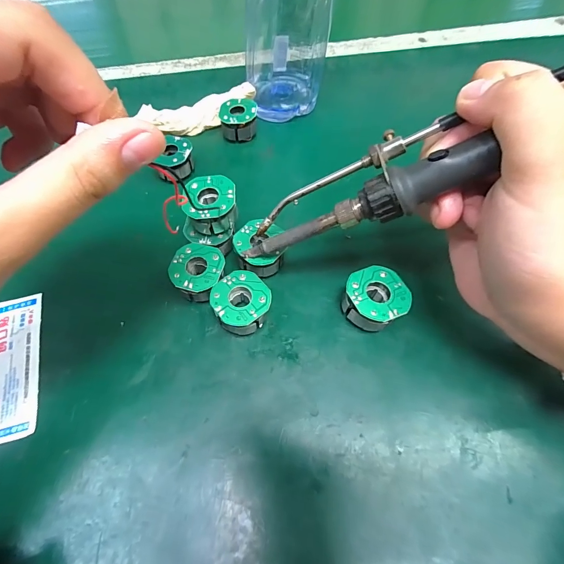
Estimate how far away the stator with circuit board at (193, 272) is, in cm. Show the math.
Edge pixels: (216, 247), (188, 298)
Real span: about 3.4 cm
Span in the image = sqrt((216 - 188)^2 + (298 - 247)^2) = 58 px
Focal length: about 330 px
Distance = focal length * real span / span in the image = 330 * 3.4 / 58 = 19.3 cm
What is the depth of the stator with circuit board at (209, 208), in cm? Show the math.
Edge pixels: (208, 175), (208, 235)
Real span: about 3.5 cm
Span in the image = 235 - 175 = 60 px
Distance = focal length * real span / span in the image = 330 * 3.5 / 60 = 19.2 cm
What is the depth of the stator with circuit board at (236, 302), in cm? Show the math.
Edge pixels: (240, 270), (240, 335)
Real span: about 3.6 cm
Span in the image = 335 - 270 = 65 px
Distance = focal length * real span / span in the image = 330 * 3.6 / 65 = 18.3 cm
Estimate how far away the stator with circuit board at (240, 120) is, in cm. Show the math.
Edge pixels: (237, 98), (237, 142)
Real span: about 3.6 cm
Span in the image = 142 - 98 = 44 px
Distance = focal length * real span / span in the image = 330 * 3.6 / 44 = 27.0 cm
